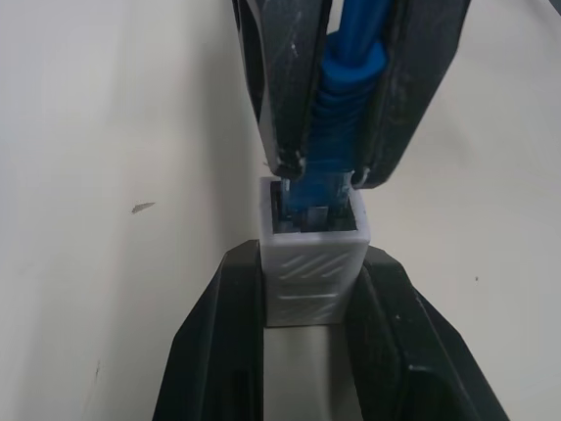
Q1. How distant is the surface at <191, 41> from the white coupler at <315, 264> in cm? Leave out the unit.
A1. 12.8

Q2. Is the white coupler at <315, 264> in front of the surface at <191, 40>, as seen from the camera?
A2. yes

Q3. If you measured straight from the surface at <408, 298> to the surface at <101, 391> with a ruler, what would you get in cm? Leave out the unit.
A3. 7.2

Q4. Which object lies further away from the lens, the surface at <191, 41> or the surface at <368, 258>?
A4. surface at <191, 41>

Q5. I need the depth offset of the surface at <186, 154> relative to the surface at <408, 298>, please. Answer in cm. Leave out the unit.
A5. 5.8

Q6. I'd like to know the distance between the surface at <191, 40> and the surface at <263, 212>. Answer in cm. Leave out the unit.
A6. 12.0

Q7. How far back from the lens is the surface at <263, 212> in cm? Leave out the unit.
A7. 7.6

